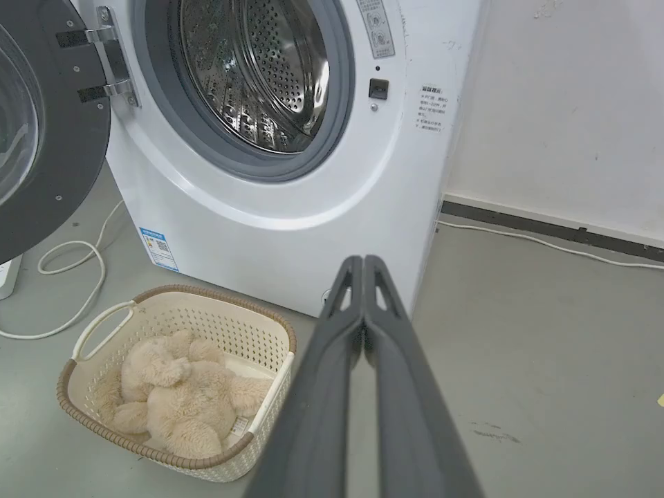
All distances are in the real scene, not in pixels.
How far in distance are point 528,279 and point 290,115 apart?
2.268 ft

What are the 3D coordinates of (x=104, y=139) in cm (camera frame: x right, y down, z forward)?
(-35.5, -17.1, 54.6)

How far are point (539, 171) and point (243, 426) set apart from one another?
0.892m

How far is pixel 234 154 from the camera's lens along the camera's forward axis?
56.9cm

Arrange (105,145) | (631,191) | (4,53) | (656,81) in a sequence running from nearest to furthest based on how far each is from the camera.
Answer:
(4,53)
(105,145)
(656,81)
(631,191)

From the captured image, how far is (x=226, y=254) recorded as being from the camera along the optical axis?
681mm

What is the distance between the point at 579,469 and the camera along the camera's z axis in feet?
1.639

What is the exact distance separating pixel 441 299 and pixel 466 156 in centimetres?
41.1

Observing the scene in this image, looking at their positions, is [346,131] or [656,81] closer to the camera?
[346,131]

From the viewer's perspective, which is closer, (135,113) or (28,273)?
(135,113)

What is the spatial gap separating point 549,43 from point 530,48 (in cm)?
3.9

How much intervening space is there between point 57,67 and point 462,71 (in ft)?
1.700

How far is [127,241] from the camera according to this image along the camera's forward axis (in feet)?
3.082

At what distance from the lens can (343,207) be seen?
0.506 metres

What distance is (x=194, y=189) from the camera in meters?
0.619

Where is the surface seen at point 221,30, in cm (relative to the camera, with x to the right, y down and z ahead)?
(-16.8, -33.2, 52.0)

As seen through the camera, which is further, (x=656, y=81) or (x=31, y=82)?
(x=656, y=81)

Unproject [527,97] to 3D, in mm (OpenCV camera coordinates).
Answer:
(464, -360, 768)

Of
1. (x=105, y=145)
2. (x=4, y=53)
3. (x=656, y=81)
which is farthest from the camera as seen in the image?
(x=656, y=81)

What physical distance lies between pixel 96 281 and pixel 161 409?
18.96 inches

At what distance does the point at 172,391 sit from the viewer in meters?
0.498

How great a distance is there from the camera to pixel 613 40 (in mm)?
638

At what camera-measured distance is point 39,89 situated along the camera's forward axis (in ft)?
1.477
